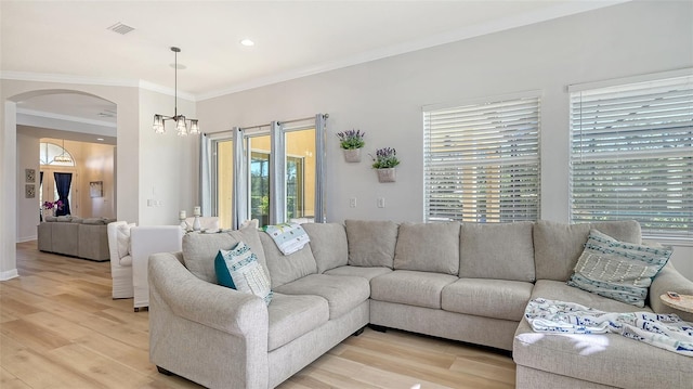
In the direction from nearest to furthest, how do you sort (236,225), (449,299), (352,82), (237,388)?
1. (237,388)
2. (449,299)
3. (352,82)
4. (236,225)

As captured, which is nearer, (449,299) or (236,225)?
(449,299)

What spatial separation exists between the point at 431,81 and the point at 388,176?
115cm

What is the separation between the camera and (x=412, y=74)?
4117 mm

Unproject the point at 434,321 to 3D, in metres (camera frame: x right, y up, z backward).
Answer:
(0.71, -1.02, -2.90)

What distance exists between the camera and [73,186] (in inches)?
468

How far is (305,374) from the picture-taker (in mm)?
2428

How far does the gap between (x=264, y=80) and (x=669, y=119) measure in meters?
4.63

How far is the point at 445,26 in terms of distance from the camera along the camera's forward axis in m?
3.72

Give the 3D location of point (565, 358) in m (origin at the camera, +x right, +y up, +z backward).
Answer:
(1.13, -0.84, -1.85)

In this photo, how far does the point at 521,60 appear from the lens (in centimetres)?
354

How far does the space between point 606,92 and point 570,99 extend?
11.1 inches

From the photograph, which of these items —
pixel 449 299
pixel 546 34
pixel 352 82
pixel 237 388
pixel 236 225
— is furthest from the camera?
pixel 236 225

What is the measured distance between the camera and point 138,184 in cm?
536

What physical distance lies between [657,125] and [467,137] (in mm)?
1568

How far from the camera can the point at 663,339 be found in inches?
69.9

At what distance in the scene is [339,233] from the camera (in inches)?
149

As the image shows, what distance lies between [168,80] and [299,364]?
4770 mm

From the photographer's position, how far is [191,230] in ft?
13.8

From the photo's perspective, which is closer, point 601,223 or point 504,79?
point 601,223

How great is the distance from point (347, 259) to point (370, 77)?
87.2 inches

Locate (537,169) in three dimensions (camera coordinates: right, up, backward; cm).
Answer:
(186, 24, -351)
